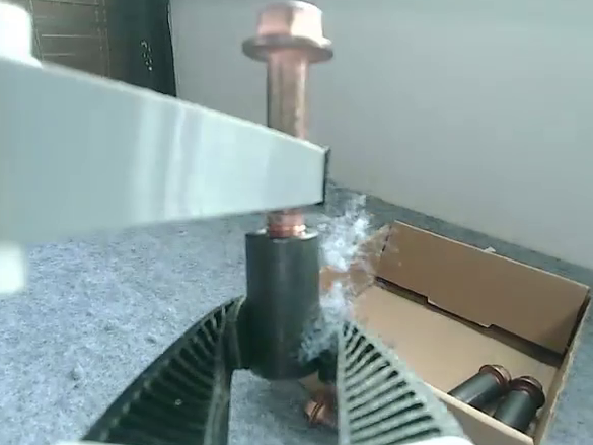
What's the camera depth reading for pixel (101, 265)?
Roughly 410 mm.
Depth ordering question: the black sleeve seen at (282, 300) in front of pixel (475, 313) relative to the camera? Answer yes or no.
yes
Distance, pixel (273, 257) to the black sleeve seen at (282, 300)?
Around 11 mm.
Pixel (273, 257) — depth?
Close to 107 mm.
